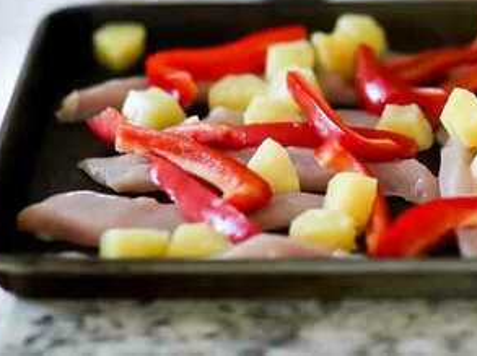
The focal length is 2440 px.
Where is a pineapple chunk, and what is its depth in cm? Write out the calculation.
Position in the image: (132, 244)
Endpoints: (98, 246), (170, 241)
Size in pixels = √((170 − 98)² + (246 − 241)²) = 72 px
Actual size ≈ 2.8 cm
Depth = focal length × actual size / size in pixels = 2440 × 2.8 / 72 = 94.9 cm
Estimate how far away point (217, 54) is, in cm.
114.2
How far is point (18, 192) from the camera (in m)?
1.033
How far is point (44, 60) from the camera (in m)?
1.136
